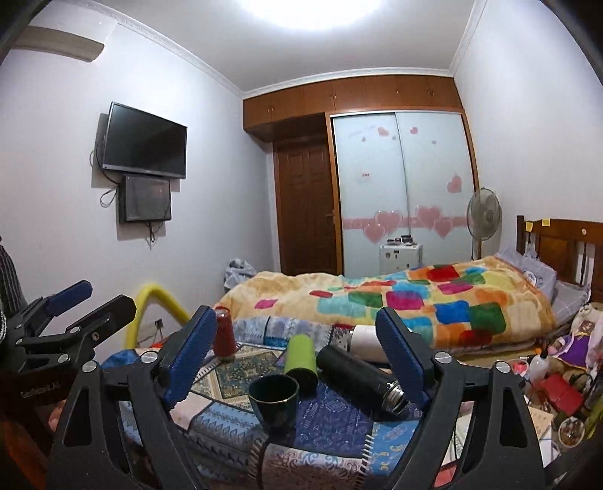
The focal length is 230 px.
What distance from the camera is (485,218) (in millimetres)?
1374

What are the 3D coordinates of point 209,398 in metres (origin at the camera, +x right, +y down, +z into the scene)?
(-0.165, 0.286, 0.361)

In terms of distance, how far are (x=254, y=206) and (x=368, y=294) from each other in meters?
2.132

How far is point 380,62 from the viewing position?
5.711 feet

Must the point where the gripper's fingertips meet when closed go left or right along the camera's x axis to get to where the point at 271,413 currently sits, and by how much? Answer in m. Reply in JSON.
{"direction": "left", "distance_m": 0.032}

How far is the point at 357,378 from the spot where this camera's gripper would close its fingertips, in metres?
0.299

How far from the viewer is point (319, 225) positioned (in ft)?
9.807

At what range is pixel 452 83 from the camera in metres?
1.633

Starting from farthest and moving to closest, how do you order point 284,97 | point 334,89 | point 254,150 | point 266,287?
point 254,150 > point 284,97 > point 334,89 > point 266,287

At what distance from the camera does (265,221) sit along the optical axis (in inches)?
120.66

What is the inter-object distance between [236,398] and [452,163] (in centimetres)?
252.3

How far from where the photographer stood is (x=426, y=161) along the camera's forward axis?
1934mm

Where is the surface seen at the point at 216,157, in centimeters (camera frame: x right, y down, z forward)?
(-75.5, -89.0, 203.8)

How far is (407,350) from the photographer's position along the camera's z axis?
3.41 inches

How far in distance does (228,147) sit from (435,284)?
2.248 metres

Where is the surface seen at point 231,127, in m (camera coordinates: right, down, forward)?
(-0.700, -1.346, 2.247)

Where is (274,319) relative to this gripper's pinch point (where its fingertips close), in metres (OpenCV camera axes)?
(-0.074, 0.208, 0.665)

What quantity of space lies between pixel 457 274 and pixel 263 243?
236.0cm

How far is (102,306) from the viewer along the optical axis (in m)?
0.101

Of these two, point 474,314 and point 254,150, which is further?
point 254,150

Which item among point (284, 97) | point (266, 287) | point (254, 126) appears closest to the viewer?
point (266, 287)

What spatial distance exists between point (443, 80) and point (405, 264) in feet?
7.009

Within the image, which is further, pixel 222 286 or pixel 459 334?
pixel 222 286

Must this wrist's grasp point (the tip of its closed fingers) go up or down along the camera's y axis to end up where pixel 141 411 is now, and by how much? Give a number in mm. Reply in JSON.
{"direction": "down", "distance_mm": 17}

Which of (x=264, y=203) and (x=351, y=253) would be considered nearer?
(x=351, y=253)

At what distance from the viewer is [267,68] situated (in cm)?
189.3

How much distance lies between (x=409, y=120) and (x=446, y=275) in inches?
69.84
